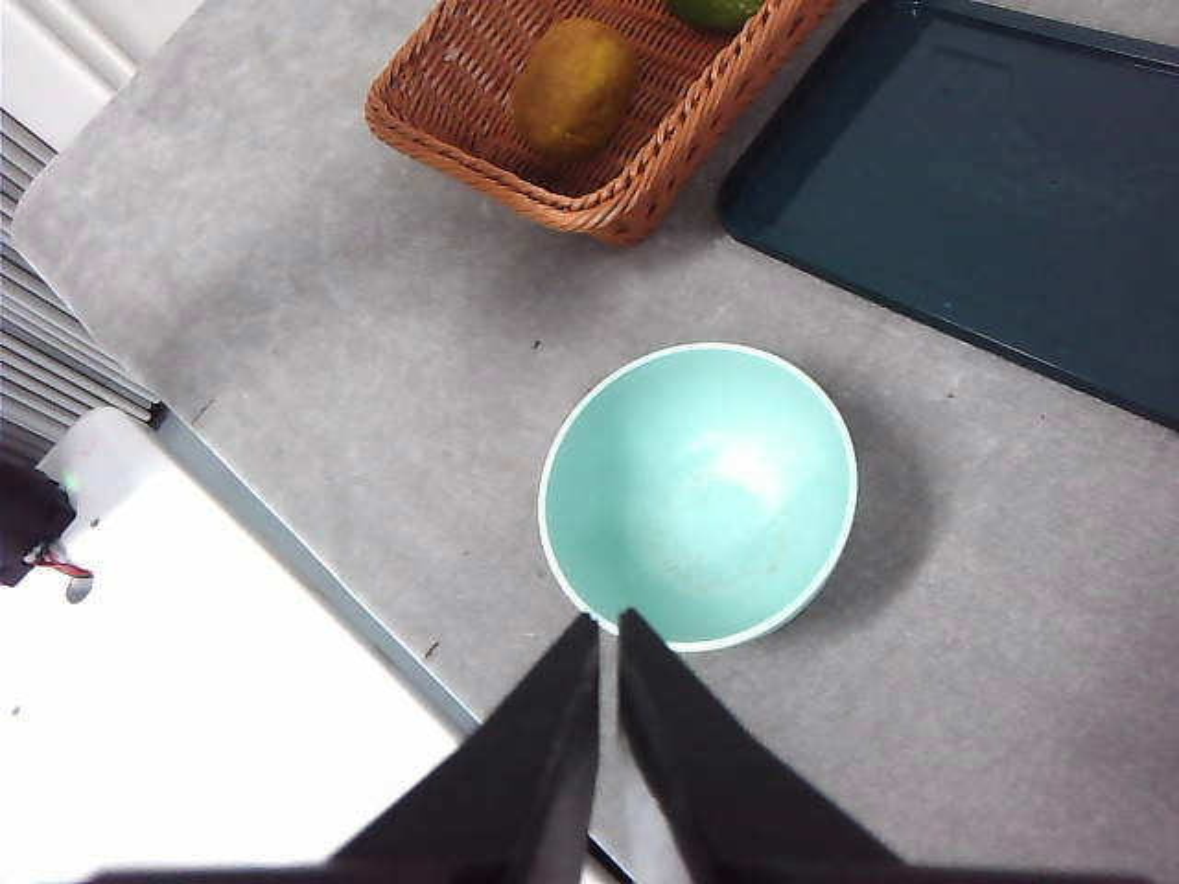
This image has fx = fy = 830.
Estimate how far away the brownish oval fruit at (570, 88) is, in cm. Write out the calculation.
True span ≈ 5.9 cm
Endpoints: (523, 65), (623, 115)
Span in the image = √((623 - 523)² + (115 - 65)²) = 112 px
Distance from the camera = focal length × true span / span in the image = 830 × 5.9 / 112 = 43.7 cm
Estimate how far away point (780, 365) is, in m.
0.323
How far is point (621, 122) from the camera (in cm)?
45.0
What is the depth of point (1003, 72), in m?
0.390
